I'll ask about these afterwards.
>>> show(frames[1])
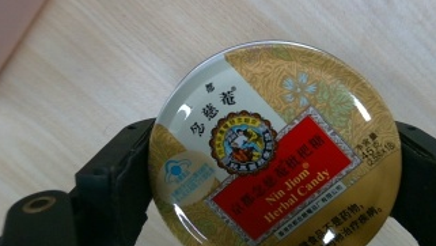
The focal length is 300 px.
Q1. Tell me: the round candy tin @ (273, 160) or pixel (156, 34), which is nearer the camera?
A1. the round candy tin @ (273, 160)

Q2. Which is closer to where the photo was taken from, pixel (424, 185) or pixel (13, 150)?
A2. pixel (424, 185)

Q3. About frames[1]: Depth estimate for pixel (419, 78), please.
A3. 12.2 cm

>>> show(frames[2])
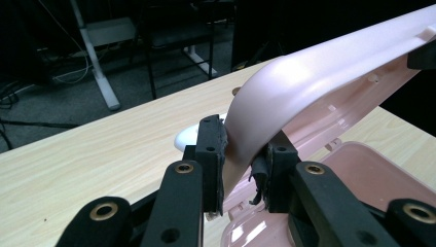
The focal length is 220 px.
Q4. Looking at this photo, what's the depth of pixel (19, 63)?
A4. 127.8 cm

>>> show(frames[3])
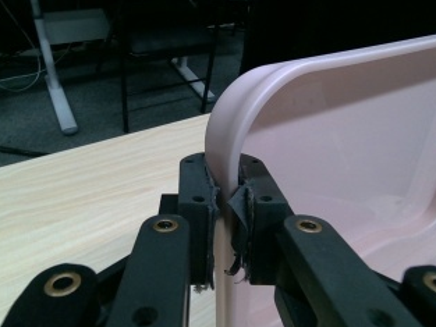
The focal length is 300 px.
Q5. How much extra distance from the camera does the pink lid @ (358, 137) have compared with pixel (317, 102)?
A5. 3.4 cm

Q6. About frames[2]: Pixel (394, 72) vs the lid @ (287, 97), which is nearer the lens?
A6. the lid @ (287, 97)

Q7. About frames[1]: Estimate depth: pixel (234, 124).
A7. 7.0 cm

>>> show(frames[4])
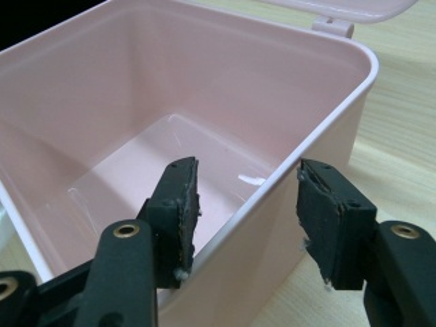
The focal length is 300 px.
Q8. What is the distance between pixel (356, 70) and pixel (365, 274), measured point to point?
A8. 12.8 cm

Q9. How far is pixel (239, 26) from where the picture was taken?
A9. 20.4 cm

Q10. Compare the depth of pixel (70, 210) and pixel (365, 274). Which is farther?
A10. pixel (70, 210)

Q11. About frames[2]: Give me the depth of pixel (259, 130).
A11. 8.4 cm

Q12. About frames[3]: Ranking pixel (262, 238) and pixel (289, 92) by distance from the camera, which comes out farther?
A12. pixel (289, 92)

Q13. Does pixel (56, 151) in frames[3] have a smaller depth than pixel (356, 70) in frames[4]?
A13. nope

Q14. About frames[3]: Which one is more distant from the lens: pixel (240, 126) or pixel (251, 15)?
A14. pixel (251, 15)

